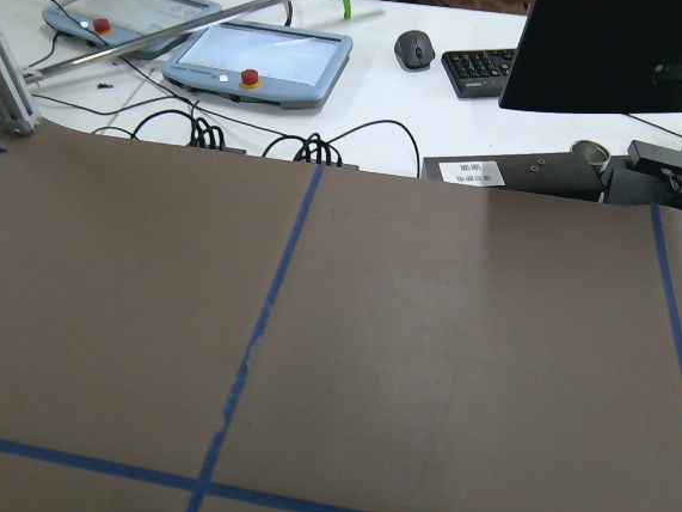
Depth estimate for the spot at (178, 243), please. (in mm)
Judging by eye, the spot at (178, 243) is 602mm from the camera.
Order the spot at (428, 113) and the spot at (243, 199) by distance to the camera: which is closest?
When the spot at (428, 113) and the spot at (243, 199) are compared by distance to the camera, the closer is the spot at (243, 199).
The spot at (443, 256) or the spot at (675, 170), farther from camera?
Between the spot at (443, 256) and the spot at (675, 170), the more distant from the lens is the spot at (675, 170).
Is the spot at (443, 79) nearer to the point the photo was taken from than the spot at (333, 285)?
No.
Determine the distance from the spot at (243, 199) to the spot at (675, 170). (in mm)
The distance of the spot at (243, 199) from the spot at (675, 170) is about 605mm.
